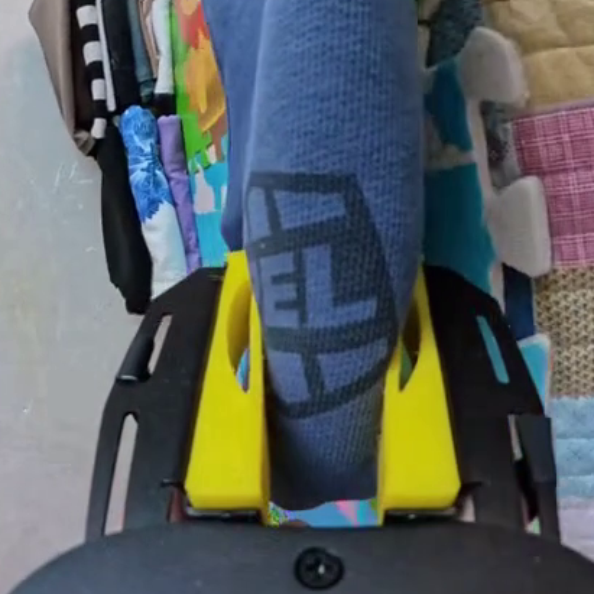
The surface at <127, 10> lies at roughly 26.7 inches from the camera.
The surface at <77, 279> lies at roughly 43.6 inches from the camera.
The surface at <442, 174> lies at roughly 8.1 inches from the camera.
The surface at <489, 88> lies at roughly 7.0 inches from the camera.
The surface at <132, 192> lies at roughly 30.8 inches from the camera.
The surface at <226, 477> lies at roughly 2.7 inches from the camera.
